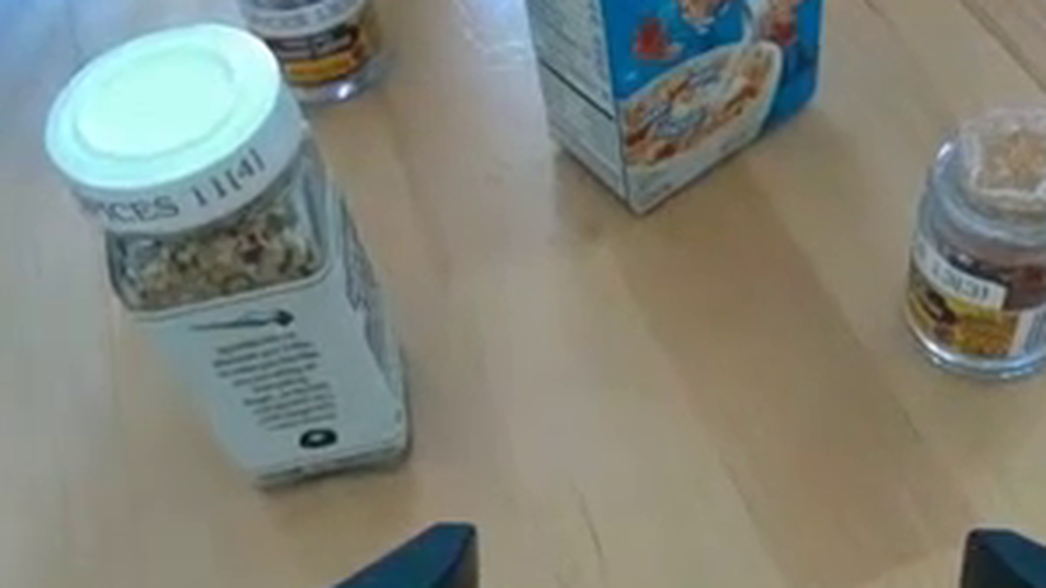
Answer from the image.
The distance from the camera to the white-capped spice jar @ (187, 155) is 20.0 centimeters.
To grasp the white-capped spice jar @ (187, 155), the gripper must open about 4.6 centimeters.
The z-distance from the camera to the small spice jar @ (1016, 194) is 24.5 centimeters.
distance from the white-capped spice jar @ (187, 155) to the small spice jar @ (1016, 194) is roughly 16.9 centimeters
